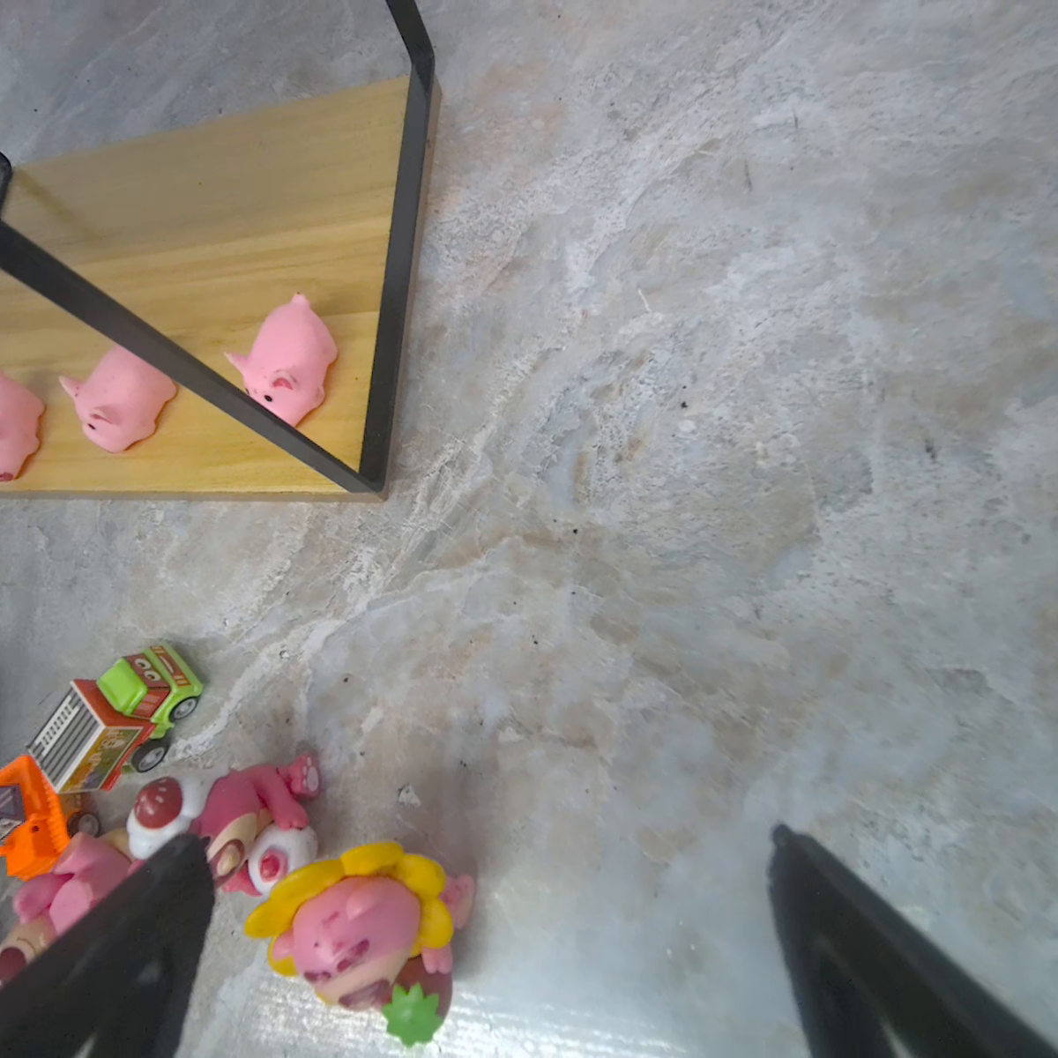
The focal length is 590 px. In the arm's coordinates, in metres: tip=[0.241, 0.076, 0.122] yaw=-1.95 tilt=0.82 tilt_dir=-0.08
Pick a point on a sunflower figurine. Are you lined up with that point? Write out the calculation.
Sunflower figurine: pixel (361, 917)
Spot straight below the gripper: (585, 793)
Error right in the image ≈ -0.052 m
Error up in the image ≈ -0.025 m
Image right, in the arm's axes = (cos(yaw), sin(yaw)) = (cos(-1.95), sin(-1.95)) = (-0.370, -0.929)
Image up, in the arm's axes = (-sin(yaw), cos(yaw)) = (0.929, -0.370)
Move = error right × image right + error up × image up = -0.052 × (-0.370, -0.929) + (-0.025) × (0.929, -0.370) = (-0.004, 0.058) m
Target = tip + move = (0.241, 0.076) + (-0.004, 0.058) = (0.237, 0.134) m
Distance to move = √((-0.004)² + 0.058²) = 0.058 m
Lined up (within 0.02 m)? 0.058 ≥ 0.02, so no
